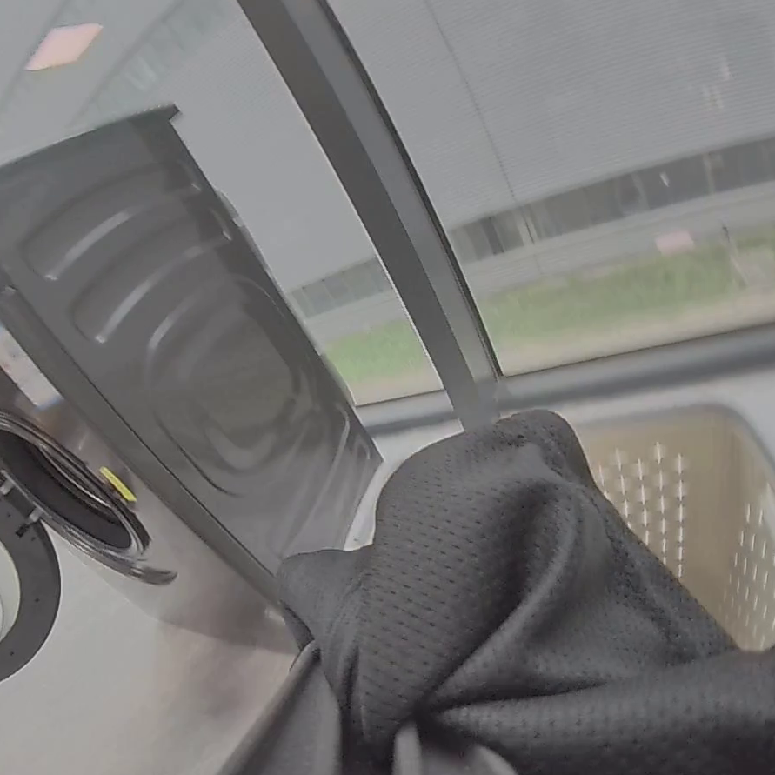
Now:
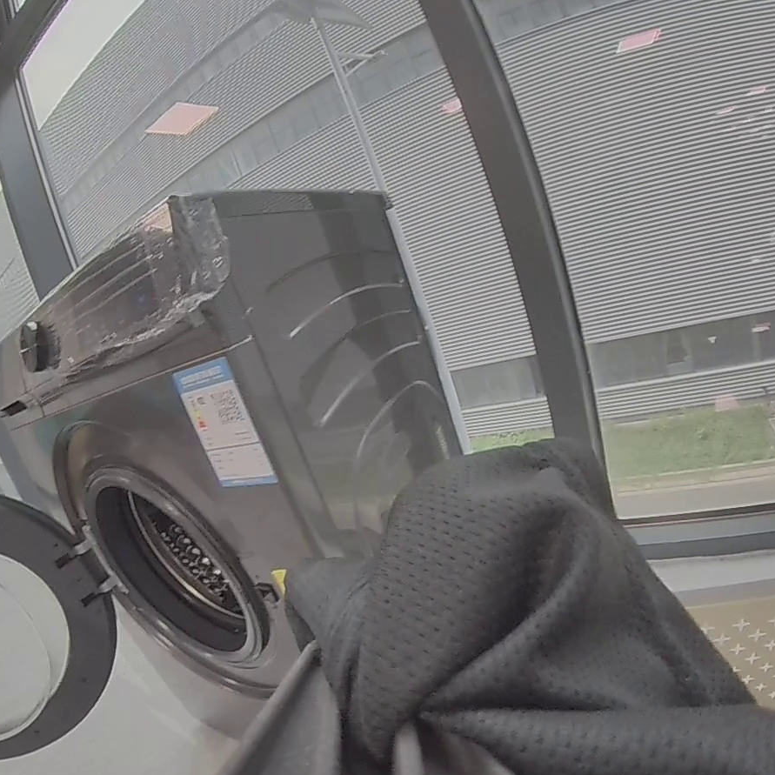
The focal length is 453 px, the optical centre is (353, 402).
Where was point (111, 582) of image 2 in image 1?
[37, 511]
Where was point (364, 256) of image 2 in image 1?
[140, 178]
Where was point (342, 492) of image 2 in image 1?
[131, 392]
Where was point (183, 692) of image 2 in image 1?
[131, 594]
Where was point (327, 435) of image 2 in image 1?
[106, 349]
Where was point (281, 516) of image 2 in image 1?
[82, 426]
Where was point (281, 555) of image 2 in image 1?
[97, 455]
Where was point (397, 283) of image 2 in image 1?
[188, 192]
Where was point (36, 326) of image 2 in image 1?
out of view
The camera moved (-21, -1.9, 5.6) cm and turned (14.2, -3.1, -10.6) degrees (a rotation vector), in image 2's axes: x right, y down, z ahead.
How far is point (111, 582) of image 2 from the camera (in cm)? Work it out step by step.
Same point in image 1: (37, 511)
Lens distortion: too large to triangulate
Estimated depth ≈ 66.0 cm
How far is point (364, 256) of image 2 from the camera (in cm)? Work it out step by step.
Same point in image 1: (140, 178)
Lens distortion: too large to triangulate
Estimated depth ≈ 52.7 cm
